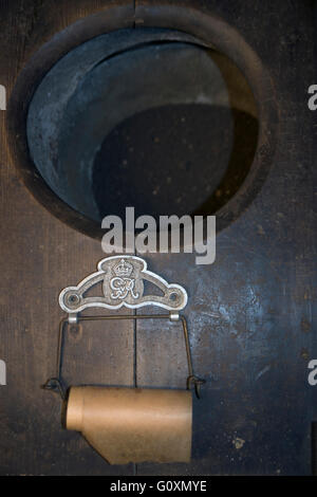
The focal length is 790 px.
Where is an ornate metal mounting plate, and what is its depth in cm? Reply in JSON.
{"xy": [123, 288], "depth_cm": 71.6}
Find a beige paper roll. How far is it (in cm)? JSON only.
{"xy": [133, 423], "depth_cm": 67.6}
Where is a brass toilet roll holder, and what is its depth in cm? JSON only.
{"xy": [124, 401], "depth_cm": 68.5}
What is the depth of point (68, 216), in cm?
73.5
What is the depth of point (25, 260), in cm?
72.5
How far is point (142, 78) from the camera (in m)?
0.919
